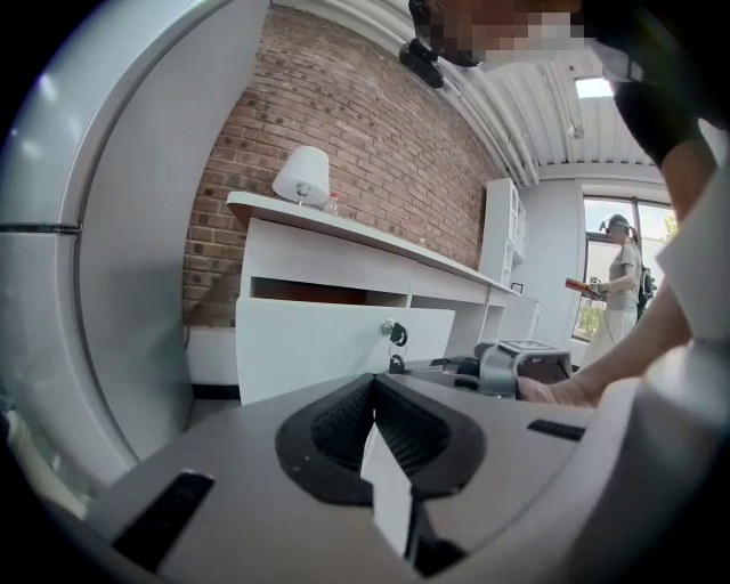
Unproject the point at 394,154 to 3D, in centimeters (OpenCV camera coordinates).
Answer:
(15.4, -83.5, 87.4)

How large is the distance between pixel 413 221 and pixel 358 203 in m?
0.403

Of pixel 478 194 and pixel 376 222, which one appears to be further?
pixel 478 194

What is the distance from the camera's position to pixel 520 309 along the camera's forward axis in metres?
1.158

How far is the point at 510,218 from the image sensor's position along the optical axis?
127.3 cm

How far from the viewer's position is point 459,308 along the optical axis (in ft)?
2.441

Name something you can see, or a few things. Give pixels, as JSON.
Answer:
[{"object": "key", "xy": [394, 334]}, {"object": "drawer", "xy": [332, 343]}]

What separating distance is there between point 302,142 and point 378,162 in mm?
419

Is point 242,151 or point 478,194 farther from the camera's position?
point 478,194

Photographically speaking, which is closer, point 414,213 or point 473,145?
point 414,213

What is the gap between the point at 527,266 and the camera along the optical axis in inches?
70.90

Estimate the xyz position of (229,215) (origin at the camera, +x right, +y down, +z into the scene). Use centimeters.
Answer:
(-54.8, -30.8, 54.3)

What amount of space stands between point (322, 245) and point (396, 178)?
935 millimetres

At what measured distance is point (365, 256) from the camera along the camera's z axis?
0.295 metres

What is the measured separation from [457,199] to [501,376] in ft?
5.242

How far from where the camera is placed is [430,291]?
0.424 metres

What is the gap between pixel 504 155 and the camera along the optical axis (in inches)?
58.52

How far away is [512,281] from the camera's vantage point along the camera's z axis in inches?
76.38
